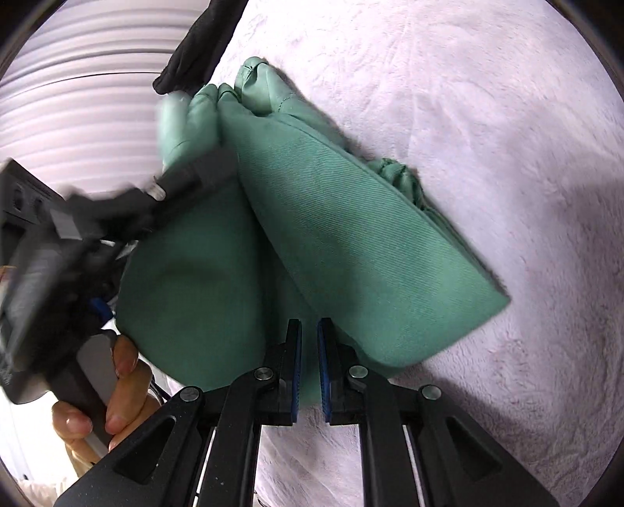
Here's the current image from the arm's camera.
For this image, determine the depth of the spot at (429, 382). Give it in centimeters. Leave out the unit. 7.0
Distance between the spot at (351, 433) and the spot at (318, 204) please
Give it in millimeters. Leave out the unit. 118
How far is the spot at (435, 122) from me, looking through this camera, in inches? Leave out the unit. 2.4
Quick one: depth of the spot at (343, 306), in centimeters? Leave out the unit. 9.2
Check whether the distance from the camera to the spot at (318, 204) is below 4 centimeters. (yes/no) no
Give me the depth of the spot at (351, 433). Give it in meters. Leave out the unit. 0.104
